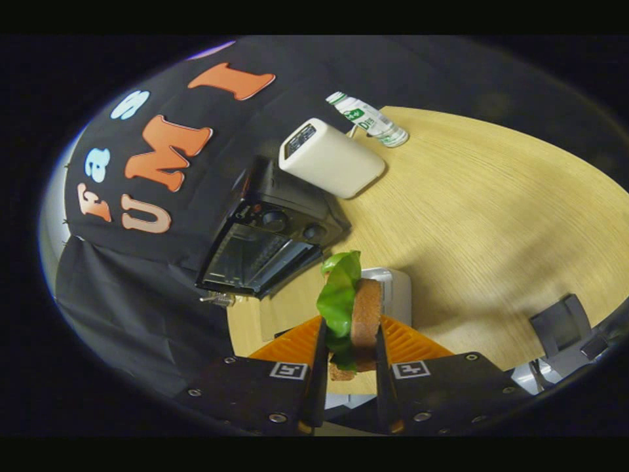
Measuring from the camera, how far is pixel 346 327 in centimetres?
11.6

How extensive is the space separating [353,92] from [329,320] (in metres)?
0.61

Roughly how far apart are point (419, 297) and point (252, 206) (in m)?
0.26

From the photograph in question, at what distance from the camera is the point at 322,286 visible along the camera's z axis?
373mm

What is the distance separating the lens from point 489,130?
0.679 feet

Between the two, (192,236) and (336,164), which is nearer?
(336,164)

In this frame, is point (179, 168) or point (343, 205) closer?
point (343, 205)

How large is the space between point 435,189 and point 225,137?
1.987 ft

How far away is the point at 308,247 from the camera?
38.5cm

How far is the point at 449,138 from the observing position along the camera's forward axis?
0.27 metres

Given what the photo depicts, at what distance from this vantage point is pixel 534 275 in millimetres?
126

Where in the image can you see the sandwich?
(355, 314)

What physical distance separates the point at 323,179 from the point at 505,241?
289 millimetres

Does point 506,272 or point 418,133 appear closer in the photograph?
point 506,272

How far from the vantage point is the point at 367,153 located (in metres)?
0.33

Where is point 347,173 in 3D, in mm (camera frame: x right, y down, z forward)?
(52, -121, 344)

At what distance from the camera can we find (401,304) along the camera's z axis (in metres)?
0.21

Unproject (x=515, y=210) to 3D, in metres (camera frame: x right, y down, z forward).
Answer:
(0.223, -0.038, 0.162)

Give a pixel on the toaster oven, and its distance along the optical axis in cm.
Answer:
(266,239), 43.9 cm
